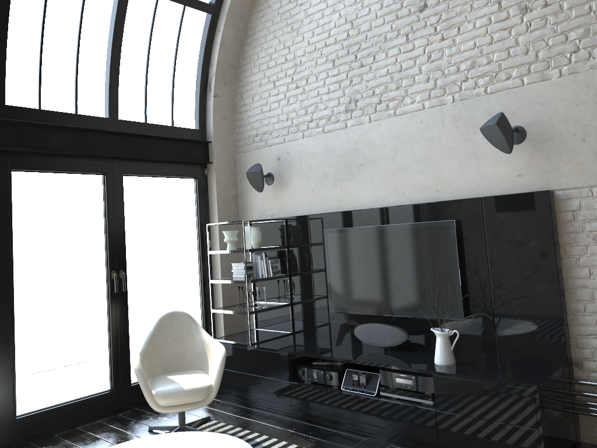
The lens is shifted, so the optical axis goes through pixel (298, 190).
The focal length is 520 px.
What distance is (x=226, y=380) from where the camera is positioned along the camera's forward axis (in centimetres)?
494

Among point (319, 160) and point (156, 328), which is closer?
point (156, 328)

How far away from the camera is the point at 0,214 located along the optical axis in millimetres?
4210

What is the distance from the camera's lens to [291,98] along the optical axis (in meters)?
5.39

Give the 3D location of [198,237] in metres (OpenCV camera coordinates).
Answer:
(-1.10, 0.51, 5.66)

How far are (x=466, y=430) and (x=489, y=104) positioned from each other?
92.0 inches

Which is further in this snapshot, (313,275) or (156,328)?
(313,275)

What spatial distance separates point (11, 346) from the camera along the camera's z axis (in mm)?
4167

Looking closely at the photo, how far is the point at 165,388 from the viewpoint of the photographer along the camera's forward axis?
12.7 feet

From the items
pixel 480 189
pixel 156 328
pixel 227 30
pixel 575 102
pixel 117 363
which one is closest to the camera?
pixel 575 102

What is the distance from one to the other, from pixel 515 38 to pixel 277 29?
2.58m

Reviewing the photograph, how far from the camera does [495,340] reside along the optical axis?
3.82 m

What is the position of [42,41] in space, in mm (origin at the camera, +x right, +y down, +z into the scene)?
(-2258, -1310, 4546)

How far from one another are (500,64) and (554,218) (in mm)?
1223

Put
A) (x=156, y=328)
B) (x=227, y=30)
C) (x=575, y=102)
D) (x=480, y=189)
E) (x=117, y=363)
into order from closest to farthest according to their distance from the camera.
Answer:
(x=575, y=102) < (x=480, y=189) < (x=156, y=328) < (x=117, y=363) < (x=227, y=30)

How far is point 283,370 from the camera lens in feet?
14.5

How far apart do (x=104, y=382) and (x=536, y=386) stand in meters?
4.75

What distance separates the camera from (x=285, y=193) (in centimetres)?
542

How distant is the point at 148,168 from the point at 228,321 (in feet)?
6.12

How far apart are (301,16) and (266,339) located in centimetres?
325

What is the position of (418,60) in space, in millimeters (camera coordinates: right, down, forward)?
(1020, -1107, 4394)

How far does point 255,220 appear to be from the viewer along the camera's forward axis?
4962 mm

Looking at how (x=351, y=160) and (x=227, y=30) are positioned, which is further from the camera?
(x=227, y=30)
